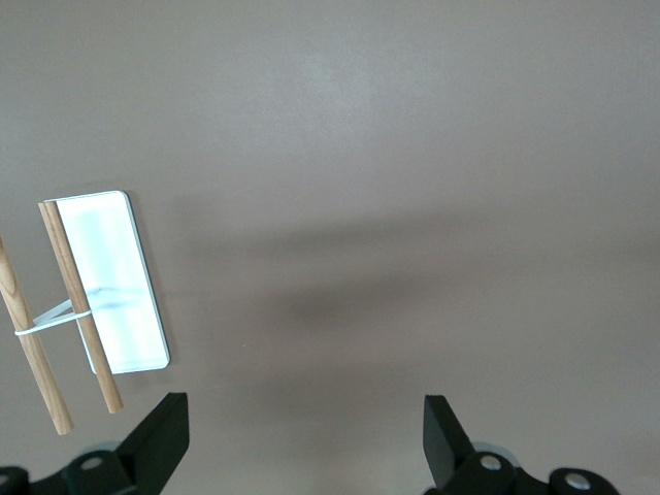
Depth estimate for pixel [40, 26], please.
The distance between the lens and pixel [40, 26] is 43.7 centimeters.
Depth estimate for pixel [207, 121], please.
The distance between the lens and pixel [207, 121] is 45.9 centimeters.
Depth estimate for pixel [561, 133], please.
The distance between the lens and pixel [561, 133] is 45.6 centimeters.
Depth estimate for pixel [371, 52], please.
The distance between the lens and pixel [371, 52] is 43.9 centimeters.
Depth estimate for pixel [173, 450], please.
The distance between the lens and pixel [173, 450] is 13.7 centimeters.
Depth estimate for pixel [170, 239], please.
The distance between the lens and pixel [170, 239] is 49.3 centimeters.
